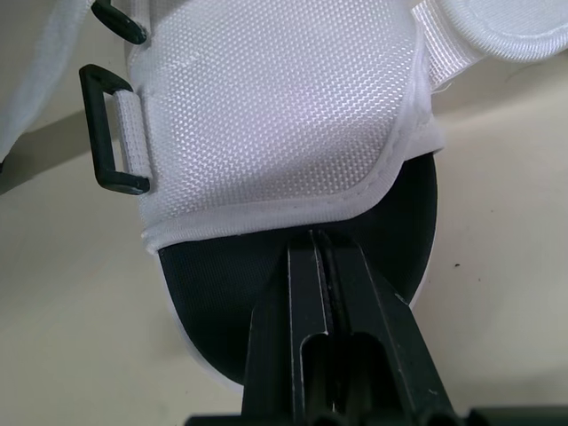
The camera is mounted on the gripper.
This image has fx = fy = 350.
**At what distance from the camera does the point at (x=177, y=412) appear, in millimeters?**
approximately 102 millimeters

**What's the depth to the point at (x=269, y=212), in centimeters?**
approximately 9.0 centimeters

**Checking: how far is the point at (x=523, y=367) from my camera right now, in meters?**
approximately 0.102 meters

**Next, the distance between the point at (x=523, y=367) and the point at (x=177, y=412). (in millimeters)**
approximately 103 millimeters

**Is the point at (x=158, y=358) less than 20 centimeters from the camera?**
yes

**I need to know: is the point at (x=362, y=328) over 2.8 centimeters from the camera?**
yes

